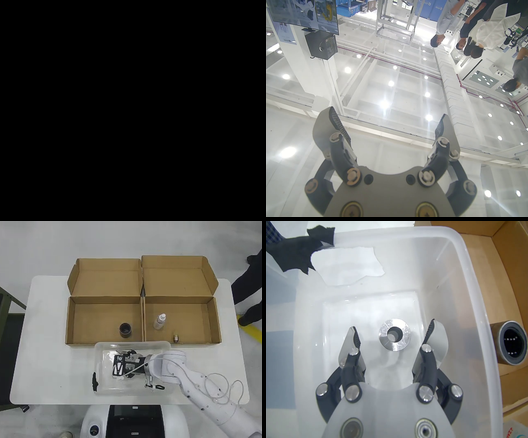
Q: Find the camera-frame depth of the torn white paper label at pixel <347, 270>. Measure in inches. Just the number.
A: 4.4
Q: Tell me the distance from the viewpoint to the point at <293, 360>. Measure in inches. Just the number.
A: 5.7
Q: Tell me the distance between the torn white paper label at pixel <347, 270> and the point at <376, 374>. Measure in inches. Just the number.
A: 5.9
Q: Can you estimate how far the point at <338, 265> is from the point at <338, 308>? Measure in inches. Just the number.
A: 3.2
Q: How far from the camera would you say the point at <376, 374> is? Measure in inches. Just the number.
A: 6.1
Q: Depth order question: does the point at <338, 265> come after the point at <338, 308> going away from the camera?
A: No.
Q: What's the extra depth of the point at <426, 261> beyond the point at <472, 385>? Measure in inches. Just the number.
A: 1.2
